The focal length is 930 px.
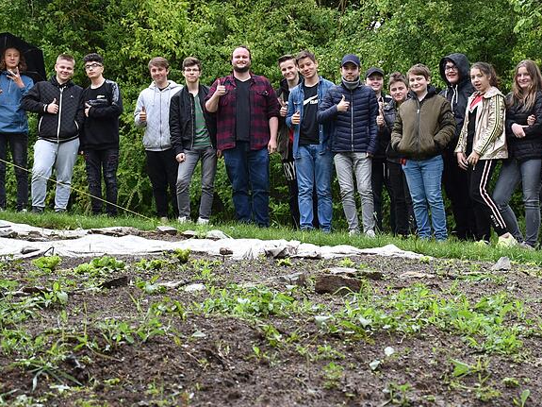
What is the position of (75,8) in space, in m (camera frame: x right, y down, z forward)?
(-4.04, -4.05, 19.46)

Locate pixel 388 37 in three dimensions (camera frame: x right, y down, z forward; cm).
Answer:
(188, -264, 1479)

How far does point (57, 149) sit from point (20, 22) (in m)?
8.19

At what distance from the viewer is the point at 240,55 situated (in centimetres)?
1104

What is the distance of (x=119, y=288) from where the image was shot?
4835mm

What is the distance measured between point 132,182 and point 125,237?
9.45 metres

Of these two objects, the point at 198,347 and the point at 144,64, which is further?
the point at 144,64

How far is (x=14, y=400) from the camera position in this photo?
3167 millimetres

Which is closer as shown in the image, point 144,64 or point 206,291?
point 206,291

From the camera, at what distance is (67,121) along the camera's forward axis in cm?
1175

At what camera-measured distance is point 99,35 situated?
63.3 ft

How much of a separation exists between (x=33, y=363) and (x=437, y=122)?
702cm

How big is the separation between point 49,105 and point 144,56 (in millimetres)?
7120

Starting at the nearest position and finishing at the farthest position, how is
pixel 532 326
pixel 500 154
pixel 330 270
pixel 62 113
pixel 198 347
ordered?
pixel 198 347
pixel 532 326
pixel 330 270
pixel 500 154
pixel 62 113

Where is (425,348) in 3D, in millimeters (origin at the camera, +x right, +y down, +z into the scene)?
(648, 609, 3892)

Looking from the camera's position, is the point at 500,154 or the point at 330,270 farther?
the point at 500,154

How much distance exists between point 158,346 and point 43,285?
58.3 inches

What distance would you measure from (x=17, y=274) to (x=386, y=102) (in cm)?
638

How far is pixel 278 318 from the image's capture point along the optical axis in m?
4.18

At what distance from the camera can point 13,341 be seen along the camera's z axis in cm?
360

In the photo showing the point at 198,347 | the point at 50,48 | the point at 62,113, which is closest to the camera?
the point at 198,347

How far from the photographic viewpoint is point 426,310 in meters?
4.46

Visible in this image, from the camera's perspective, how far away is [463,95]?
1003 cm
